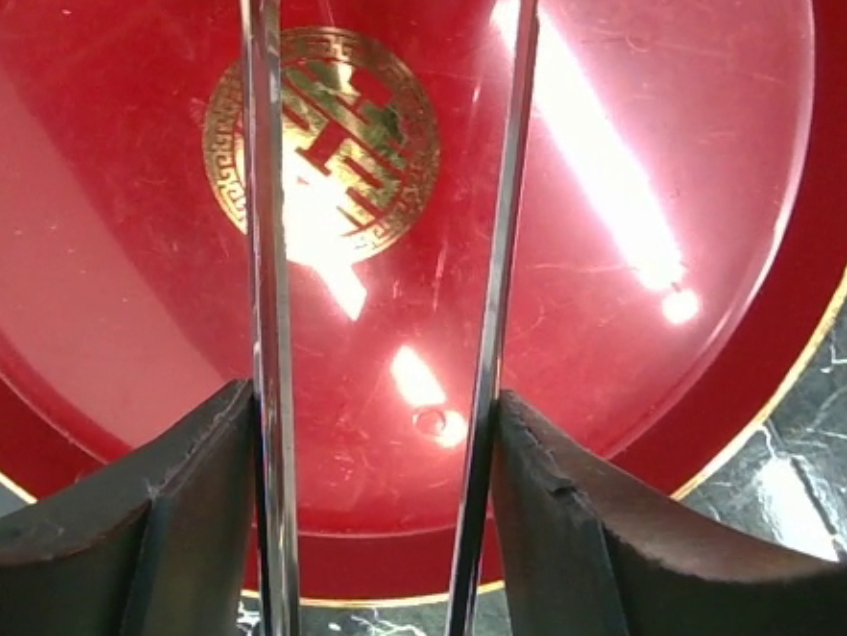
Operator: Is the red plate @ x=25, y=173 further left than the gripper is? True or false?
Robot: True
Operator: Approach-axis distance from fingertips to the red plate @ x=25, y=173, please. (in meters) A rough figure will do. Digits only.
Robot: 0.10
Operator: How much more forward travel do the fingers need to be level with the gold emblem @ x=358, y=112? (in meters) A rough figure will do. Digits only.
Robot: 0.10
